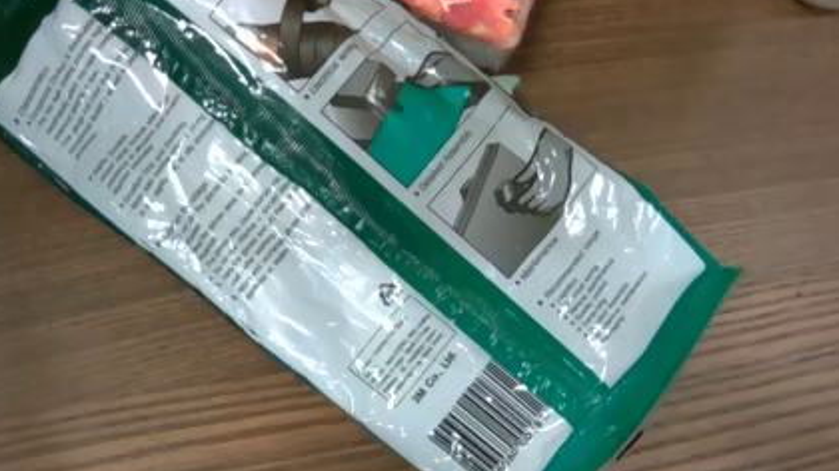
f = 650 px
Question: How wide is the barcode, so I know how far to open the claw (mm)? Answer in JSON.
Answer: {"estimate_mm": 34}

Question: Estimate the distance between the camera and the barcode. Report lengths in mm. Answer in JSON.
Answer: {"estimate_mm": 231}

